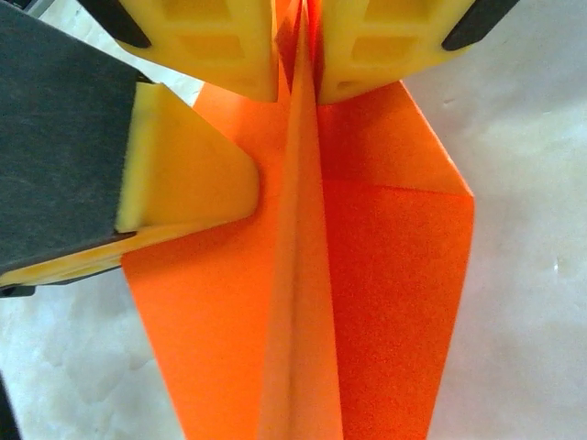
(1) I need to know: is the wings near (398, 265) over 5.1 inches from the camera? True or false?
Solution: False
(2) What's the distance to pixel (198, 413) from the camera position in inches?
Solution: 3.3
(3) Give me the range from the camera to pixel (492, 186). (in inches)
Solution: 3.2
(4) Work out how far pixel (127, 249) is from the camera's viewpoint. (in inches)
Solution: 3.6
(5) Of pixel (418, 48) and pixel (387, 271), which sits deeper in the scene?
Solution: pixel (387, 271)
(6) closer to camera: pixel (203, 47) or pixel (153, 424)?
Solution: pixel (203, 47)
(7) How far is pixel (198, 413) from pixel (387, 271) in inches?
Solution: 2.2
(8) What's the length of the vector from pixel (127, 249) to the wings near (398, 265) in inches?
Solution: 2.7
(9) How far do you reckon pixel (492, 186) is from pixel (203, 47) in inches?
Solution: 2.7
